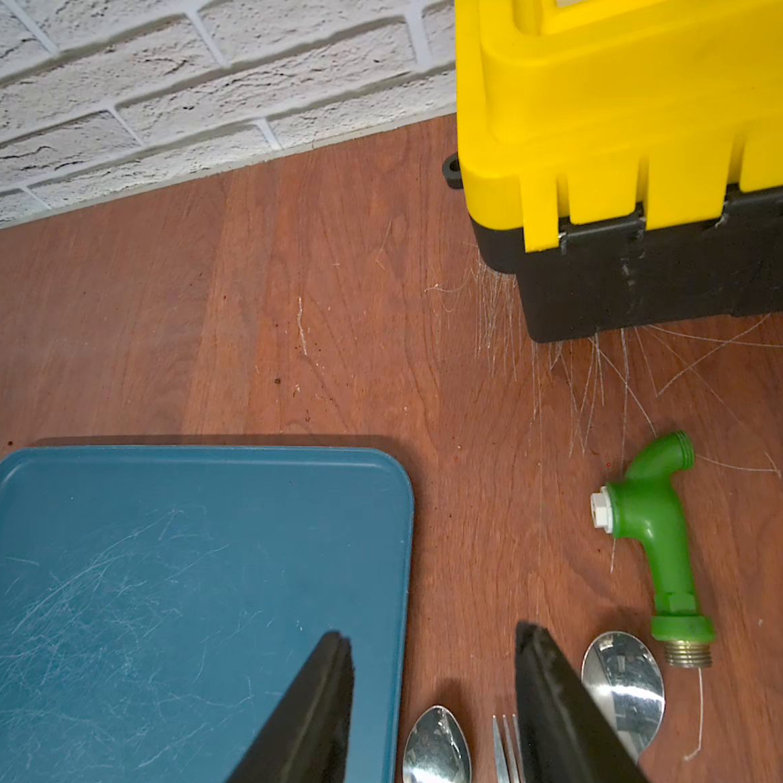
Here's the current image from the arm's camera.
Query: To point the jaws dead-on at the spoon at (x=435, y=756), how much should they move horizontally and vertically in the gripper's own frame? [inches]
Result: left: 0.1 inches and down: 6.1 inches
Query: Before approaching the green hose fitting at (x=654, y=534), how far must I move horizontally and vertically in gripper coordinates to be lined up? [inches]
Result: right: 4.1 inches and down: 2.6 inches
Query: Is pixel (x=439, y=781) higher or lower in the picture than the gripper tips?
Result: lower
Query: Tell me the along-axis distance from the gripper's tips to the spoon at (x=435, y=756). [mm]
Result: 63 millimeters
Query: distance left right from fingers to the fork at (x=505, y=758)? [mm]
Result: right: 32 millimeters
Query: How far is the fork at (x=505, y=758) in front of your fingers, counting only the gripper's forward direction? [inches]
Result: 2.6 inches
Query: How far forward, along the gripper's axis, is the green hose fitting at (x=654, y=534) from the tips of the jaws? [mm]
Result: 108 millimeters
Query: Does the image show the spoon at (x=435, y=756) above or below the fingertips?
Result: below
